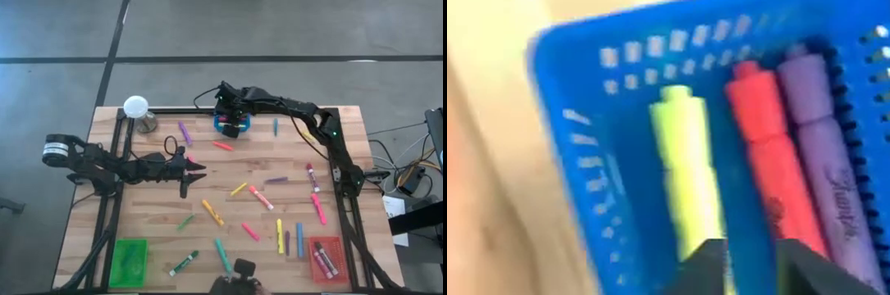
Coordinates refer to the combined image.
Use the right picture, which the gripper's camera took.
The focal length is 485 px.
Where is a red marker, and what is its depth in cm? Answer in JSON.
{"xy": [760, 141], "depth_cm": 18.2}
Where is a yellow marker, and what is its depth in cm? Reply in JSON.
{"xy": [686, 201], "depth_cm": 17.2}
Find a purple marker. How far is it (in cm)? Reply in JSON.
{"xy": [819, 141], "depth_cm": 18.5}
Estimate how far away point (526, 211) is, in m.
0.175
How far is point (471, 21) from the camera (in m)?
0.169
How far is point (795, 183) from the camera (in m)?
0.184
